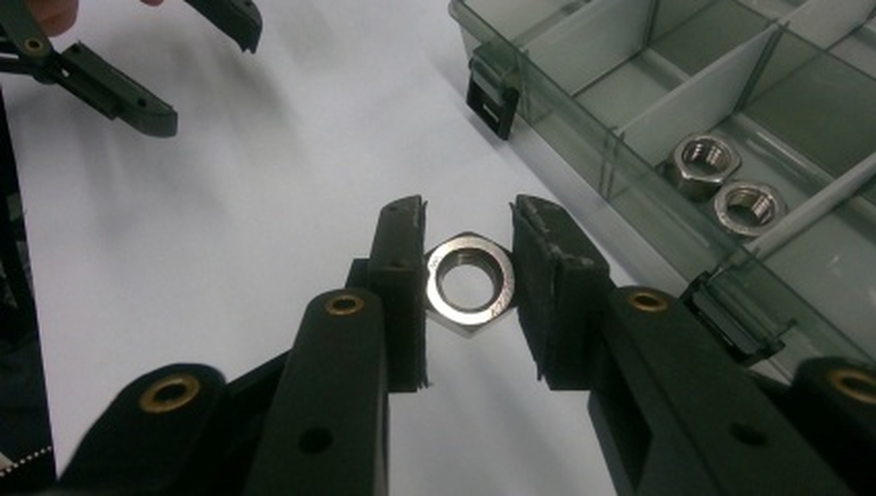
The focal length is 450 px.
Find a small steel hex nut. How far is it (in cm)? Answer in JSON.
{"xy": [465, 251], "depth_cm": 9.5}
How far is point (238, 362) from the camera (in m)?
0.181
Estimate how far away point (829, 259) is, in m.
0.146
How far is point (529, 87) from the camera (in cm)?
16.4
